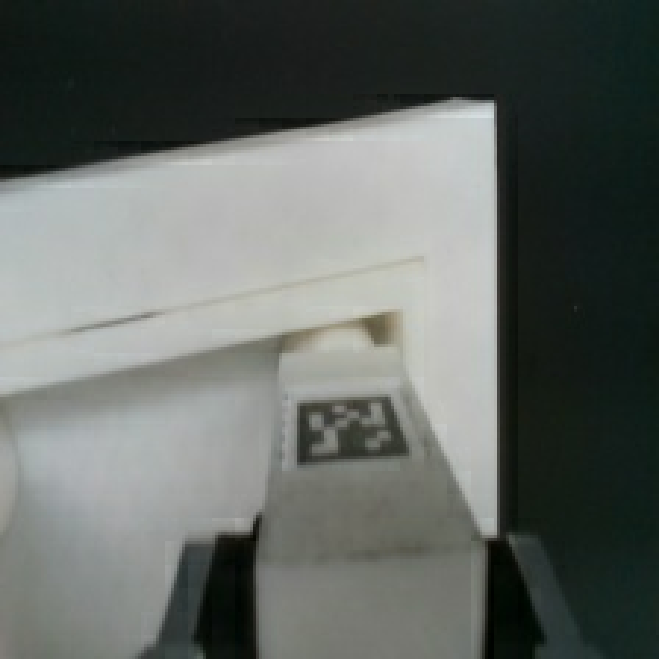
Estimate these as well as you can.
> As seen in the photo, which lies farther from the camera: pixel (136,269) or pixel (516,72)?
pixel (516,72)
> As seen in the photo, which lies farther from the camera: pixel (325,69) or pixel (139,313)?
pixel (325,69)
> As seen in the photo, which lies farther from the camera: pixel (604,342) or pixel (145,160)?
pixel (604,342)
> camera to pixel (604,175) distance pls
roughly 0.159m
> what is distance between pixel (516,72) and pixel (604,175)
roughly 0.039m
